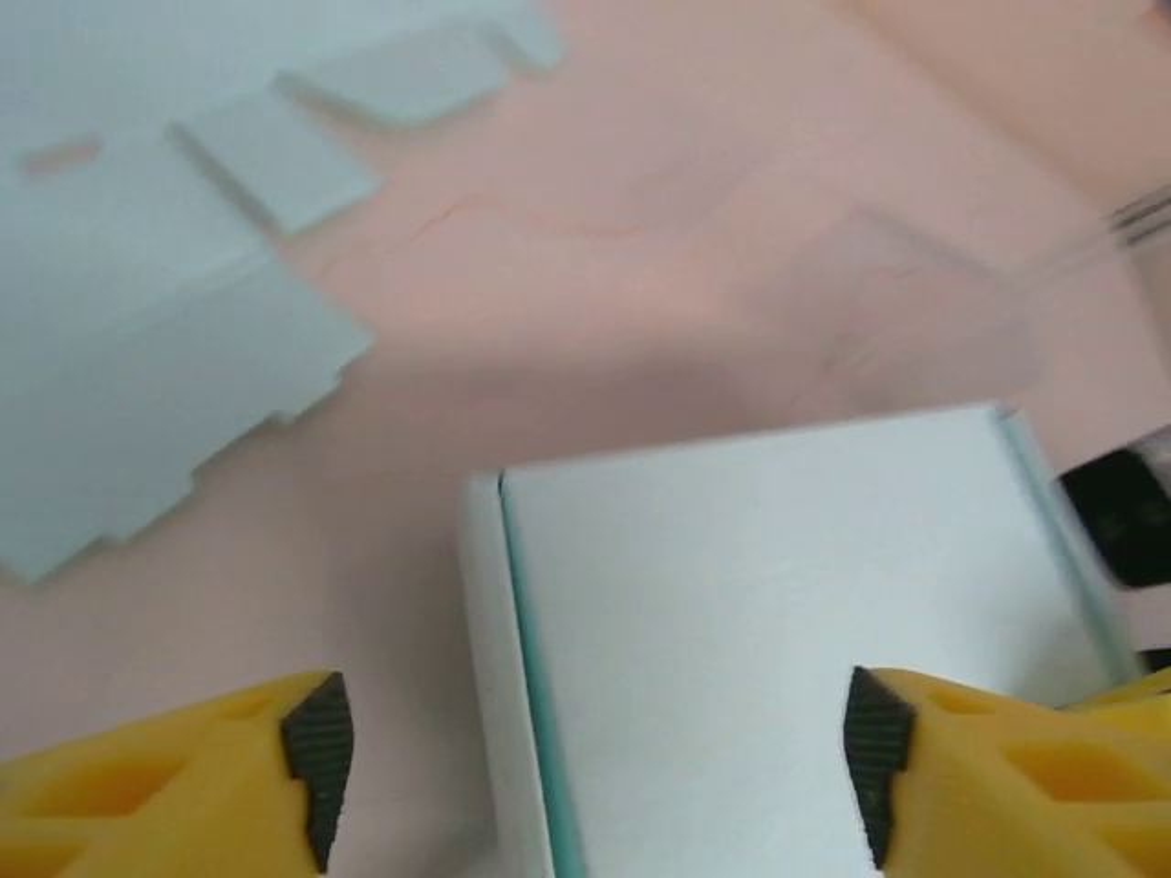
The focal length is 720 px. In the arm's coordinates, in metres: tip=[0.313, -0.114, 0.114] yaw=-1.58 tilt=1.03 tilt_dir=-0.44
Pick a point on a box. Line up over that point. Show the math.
Box: at (677, 604)
Going straight down, the gripper lands at: (350, 739)
Offset right in the image ≈ 0.047 m
Offset up in the image ≈ 0.025 m
Image right, in the arm's axes = (cos(yaw), sin(yaw)) = (cos(-1.58), sin(-1.58)) = (-0.009, -1.000)
Image up, in the arm's axes = (-sin(yaw), cos(yaw)) = (1.000, -0.009)
Move = offset right * image right + offset up * image up = 0.047 * (-0.009, -1.000) + 0.025 * (1.000, -0.009) = (0.025, -0.047) m
Goal = tip + move = (0.313, -0.114) + (0.025, -0.047) = (0.338, -0.161) m
Distance to move = sqrt(0.025^2 + (-0.047)^2) = 0.053 m
Lined up before moving (within 0.02 m)? 0.053 >= 0.02, so no
